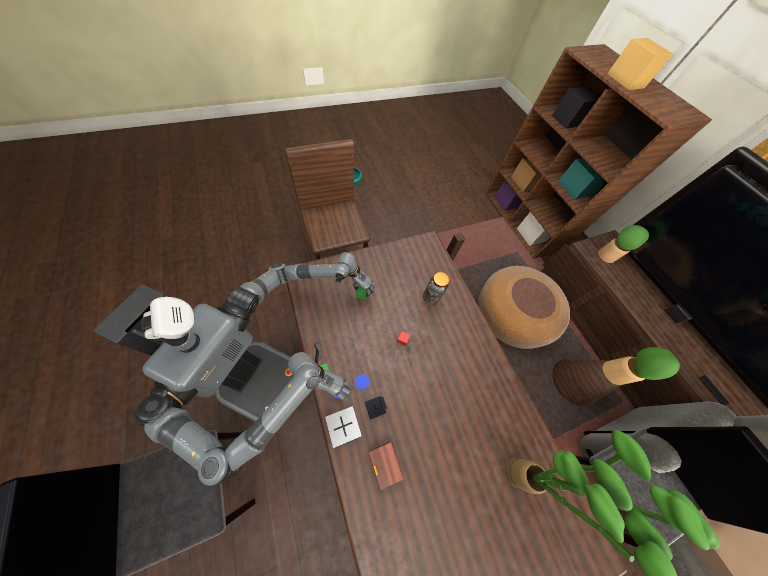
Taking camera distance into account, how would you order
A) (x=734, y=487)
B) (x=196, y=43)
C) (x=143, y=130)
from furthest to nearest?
(x=143, y=130)
(x=196, y=43)
(x=734, y=487)

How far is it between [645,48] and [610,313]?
1679mm

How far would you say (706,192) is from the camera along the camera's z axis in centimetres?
162.9

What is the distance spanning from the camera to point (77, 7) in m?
2.283

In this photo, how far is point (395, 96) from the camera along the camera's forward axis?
3.822 m

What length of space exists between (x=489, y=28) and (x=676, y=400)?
4.563 m

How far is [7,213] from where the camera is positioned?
2394mm

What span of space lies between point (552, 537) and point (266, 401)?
1.558 metres

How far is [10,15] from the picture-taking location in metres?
2.201

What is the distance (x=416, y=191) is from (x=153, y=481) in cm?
300.8

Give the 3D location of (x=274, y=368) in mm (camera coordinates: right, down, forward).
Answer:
(-717, 527, 1769)

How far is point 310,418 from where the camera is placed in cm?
187.5

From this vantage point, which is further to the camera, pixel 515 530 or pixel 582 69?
pixel 582 69

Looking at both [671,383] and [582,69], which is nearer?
[671,383]

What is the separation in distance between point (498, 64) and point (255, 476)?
18.588 ft

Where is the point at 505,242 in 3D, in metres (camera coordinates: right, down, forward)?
(1.245, -0.466, 2.766)

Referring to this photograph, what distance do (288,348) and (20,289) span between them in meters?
2.135

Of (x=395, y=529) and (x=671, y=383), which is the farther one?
(x=671, y=383)

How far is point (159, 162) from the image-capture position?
112.12 inches

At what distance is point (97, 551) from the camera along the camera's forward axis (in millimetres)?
1055

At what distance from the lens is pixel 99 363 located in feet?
6.264

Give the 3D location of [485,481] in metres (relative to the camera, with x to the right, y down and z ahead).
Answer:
(0.438, 0.834, 1.164)

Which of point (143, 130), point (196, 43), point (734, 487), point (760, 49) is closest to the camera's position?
point (734, 487)
